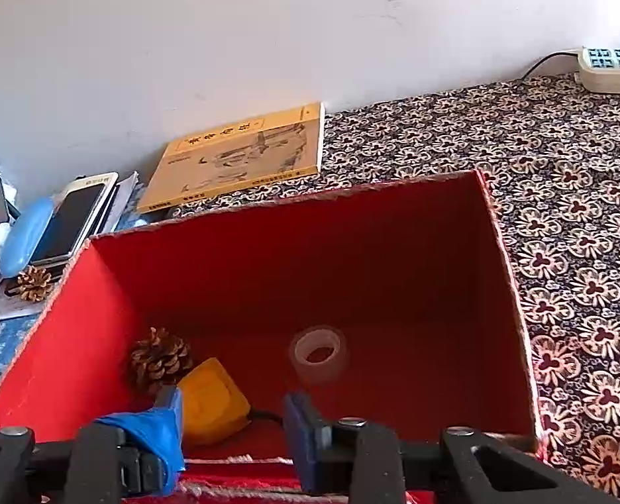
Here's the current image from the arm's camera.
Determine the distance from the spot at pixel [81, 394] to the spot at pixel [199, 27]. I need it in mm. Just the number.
522

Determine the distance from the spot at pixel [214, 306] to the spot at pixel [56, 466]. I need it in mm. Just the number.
308

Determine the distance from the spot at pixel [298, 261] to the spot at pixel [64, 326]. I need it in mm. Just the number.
168

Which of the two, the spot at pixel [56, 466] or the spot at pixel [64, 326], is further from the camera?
spot at pixel [64, 326]

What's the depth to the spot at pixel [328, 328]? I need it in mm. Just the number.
360

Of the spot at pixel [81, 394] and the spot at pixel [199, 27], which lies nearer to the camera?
spot at pixel [81, 394]

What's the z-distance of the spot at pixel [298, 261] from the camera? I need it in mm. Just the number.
341

